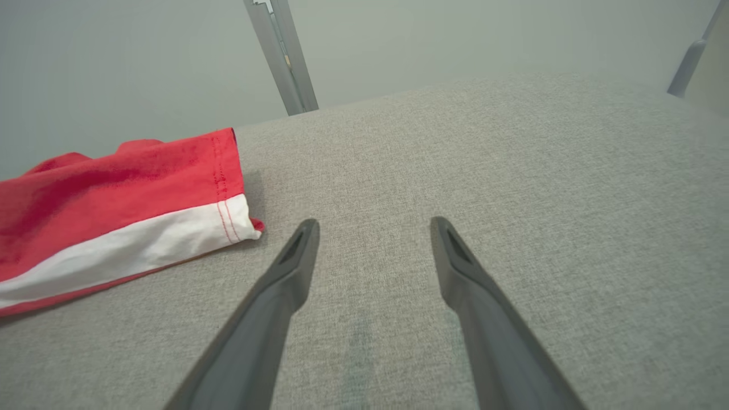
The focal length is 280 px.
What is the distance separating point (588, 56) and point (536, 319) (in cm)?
78.8

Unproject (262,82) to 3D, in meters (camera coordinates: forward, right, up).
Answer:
(0.600, -0.217, 0.258)

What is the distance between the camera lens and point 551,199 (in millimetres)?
180

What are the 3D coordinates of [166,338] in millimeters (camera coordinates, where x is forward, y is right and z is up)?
(152, -109, -75)

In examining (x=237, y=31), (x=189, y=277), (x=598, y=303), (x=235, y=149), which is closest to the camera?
(x=598, y=303)

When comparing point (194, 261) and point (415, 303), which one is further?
point (194, 261)

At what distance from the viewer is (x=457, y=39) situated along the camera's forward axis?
0.590 m

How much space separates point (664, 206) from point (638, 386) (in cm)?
11.6

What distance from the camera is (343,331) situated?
0.141 m

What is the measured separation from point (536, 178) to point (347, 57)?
51.5 centimetres

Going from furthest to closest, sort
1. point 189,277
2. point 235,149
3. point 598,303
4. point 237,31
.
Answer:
point 237,31, point 235,149, point 189,277, point 598,303

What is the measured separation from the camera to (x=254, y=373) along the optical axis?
0.059m

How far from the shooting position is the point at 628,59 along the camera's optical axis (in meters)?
0.656

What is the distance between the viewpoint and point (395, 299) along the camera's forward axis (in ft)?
0.486

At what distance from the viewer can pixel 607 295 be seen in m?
0.134

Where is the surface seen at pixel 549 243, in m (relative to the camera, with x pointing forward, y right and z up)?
(0.158, 0.105, -0.023)

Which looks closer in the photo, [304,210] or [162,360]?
[162,360]

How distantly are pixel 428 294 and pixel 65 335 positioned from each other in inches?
8.70

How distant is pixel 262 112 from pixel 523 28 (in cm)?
59.8

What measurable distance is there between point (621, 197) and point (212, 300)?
259mm

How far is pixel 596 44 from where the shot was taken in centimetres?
62.8

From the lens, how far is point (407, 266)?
161 millimetres
